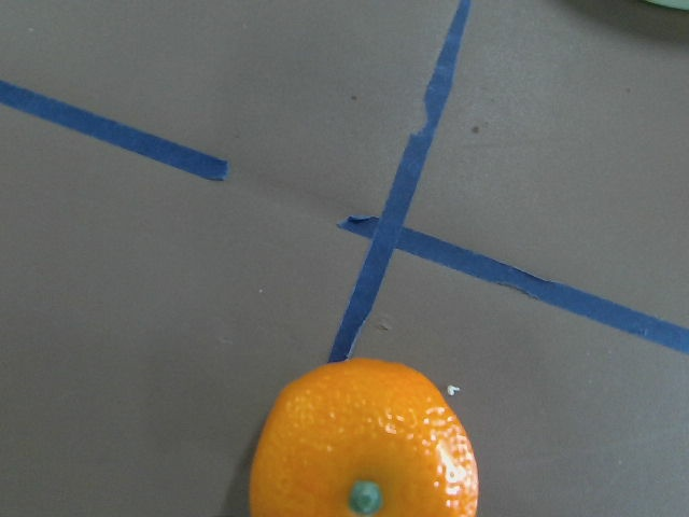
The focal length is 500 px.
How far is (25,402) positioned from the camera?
0.189 metres

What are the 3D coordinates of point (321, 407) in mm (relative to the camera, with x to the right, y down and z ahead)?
(-7, 44, 145)

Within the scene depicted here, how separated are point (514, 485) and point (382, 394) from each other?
83 mm

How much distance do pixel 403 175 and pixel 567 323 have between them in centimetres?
9.1

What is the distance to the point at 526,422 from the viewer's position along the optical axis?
19.5 centimetres

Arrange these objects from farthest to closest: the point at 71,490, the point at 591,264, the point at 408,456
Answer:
the point at 591,264 > the point at 71,490 > the point at 408,456

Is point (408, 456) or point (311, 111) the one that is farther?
point (311, 111)

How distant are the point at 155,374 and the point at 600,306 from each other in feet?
0.592

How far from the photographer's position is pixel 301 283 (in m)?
0.201

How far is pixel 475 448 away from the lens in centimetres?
19.3

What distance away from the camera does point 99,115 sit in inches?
8.29

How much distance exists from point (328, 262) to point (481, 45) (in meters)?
0.120

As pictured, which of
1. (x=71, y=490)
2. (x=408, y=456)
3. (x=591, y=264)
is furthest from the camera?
(x=591, y=264)

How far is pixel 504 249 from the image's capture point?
0.680ft

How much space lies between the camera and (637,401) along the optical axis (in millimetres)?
198

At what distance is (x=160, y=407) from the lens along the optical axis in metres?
0.191

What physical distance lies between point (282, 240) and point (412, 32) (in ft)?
0.365

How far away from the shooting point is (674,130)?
22.0cm

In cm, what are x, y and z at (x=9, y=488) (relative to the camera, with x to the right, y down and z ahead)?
(-12.5, 8.6, 18.4)

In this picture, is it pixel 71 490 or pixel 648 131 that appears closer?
pixel 71 490

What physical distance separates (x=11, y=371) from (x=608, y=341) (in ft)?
0.775

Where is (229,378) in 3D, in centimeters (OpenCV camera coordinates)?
(-4.5, 4.7, 19.4)

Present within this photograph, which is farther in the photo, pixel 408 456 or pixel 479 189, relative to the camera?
pixel 479 189
